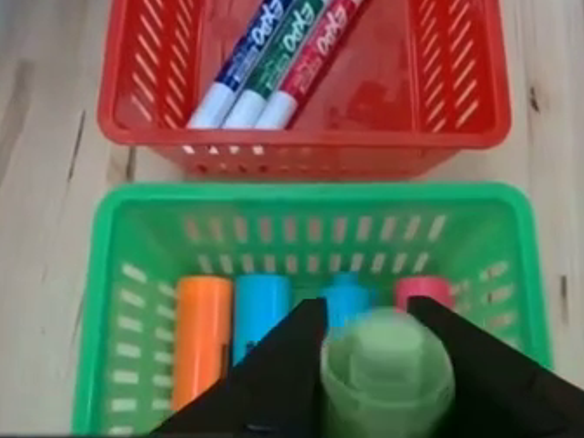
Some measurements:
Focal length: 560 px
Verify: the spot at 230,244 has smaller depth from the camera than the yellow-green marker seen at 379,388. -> nope
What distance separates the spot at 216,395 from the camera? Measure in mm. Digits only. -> 67
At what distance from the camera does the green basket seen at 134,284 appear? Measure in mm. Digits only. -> 158
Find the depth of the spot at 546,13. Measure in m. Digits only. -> 0.230
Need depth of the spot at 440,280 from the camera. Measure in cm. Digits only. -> 17.8
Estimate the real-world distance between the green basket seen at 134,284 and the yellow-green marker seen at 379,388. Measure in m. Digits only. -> 0.102
